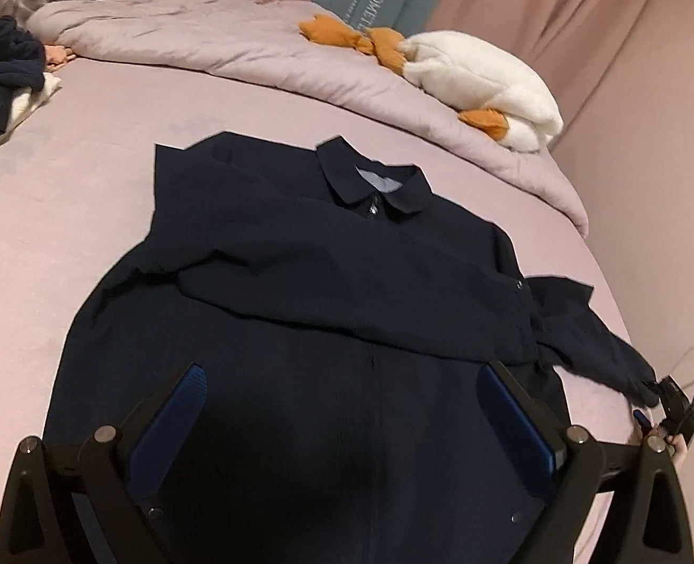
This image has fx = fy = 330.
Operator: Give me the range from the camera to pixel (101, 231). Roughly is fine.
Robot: Roughly 26 centimeters
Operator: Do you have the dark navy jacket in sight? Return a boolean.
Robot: True
